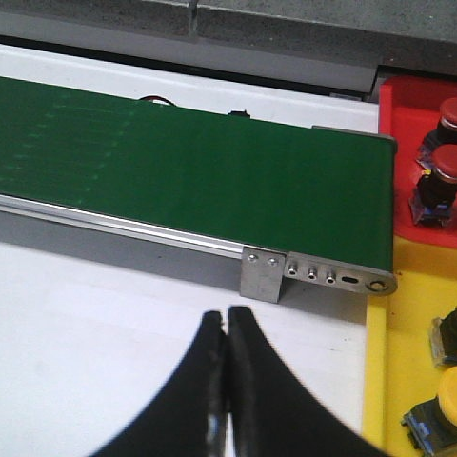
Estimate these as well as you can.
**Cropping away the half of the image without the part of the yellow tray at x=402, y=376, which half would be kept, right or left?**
Right.

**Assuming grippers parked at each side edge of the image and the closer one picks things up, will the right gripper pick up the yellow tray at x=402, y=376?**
Yes.

